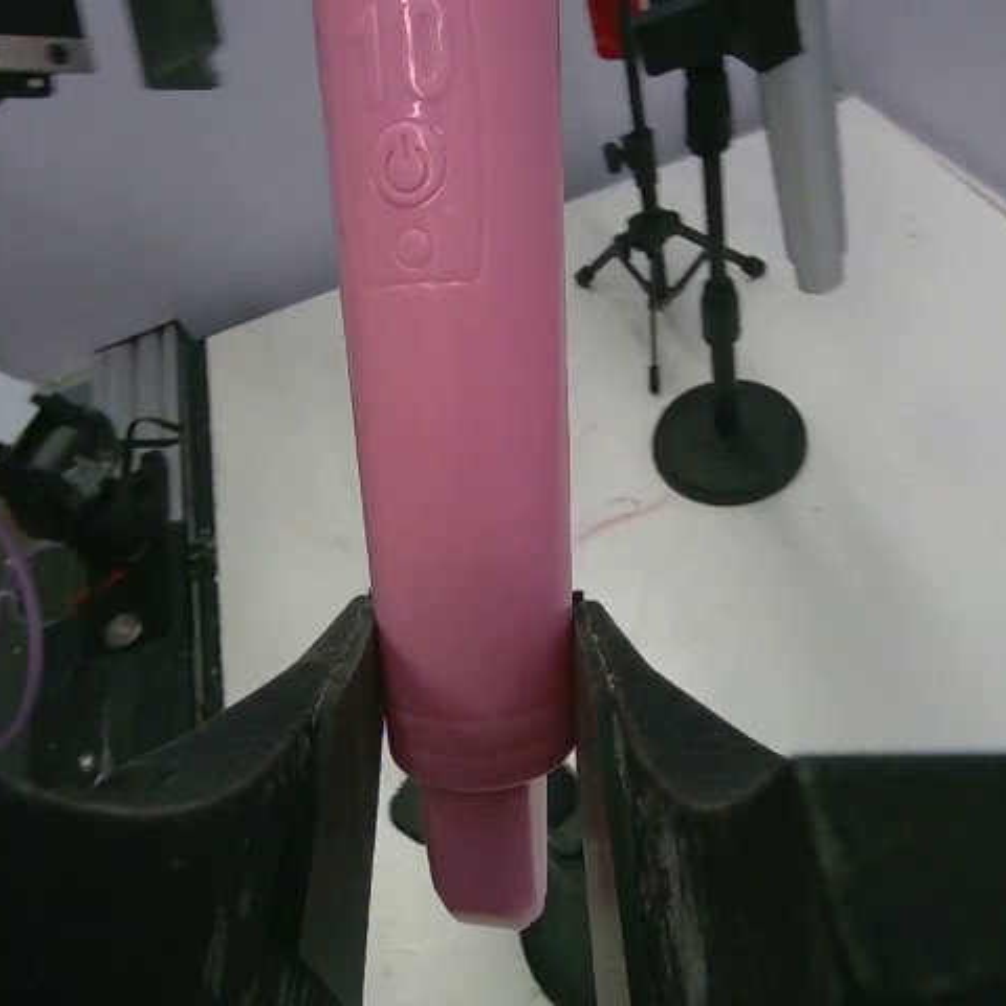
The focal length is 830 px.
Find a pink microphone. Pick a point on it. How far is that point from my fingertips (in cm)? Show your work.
Where the fingertips would meet: at (485, 616), depth ≈ 14.9 cm
Pink microphone: at (441, 89), depth ≈ 10.1 cm
Ahead = object depth − fingertip depth = 10.1 − 14.9 = -4.8 cm
Right of the fingertips ≈ -0.4 cm
Down from the fingertips ≈ -7.1 cm
Distance = √(ahead² + right² + down²) = √((-4.8)² + (-0.4)² + (-7.1)²) = 8.6 cm
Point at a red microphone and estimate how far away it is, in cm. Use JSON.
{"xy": [608, 30], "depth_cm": 58.8}
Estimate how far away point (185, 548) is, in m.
0.671
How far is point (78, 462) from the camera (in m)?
0.585
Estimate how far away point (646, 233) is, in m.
0.626
